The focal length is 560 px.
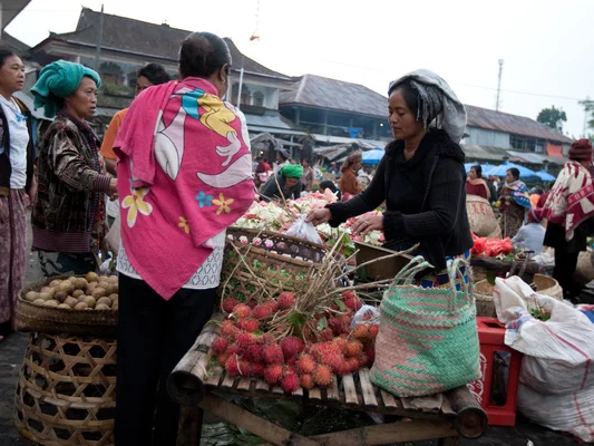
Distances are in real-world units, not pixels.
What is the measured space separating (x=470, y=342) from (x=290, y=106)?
33223 millimetres

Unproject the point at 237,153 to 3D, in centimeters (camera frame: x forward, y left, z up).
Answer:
(210, 22, 26)

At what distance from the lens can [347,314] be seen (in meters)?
2.37

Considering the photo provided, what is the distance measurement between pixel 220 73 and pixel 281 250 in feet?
2.89

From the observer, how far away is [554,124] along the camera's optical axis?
2316 inches

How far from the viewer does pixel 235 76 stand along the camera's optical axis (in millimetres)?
31533

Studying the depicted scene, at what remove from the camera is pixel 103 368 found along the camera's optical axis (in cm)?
251

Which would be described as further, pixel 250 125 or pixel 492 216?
pixel 250 125

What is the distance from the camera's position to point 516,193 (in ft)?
31.4

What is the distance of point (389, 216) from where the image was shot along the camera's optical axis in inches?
102

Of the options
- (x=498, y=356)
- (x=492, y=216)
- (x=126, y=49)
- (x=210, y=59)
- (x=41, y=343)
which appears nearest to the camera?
(x=210, y=59)

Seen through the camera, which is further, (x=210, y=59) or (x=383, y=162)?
(x=383, y=162)

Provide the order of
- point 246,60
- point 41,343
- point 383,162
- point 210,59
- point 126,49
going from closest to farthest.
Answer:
point 210,59 < point 41,343 < point 383,162 < point 126,49 < point 246,60

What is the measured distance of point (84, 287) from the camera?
9.82 feet

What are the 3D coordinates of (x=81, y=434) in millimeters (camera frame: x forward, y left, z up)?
(2465, 955, -937)

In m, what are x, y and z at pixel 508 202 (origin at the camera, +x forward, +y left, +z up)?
(9.91, -3.72, 0.36)

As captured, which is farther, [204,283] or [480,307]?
[480,307]

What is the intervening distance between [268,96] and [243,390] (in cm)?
3245

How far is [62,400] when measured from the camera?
245 cm

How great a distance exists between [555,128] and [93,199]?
6269 cm

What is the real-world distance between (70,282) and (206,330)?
3.66ft

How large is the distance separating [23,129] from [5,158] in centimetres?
27

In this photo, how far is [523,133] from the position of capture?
45828 millimetres
